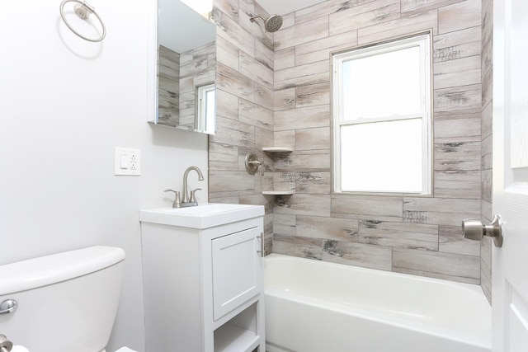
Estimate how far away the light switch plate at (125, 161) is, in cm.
129.6
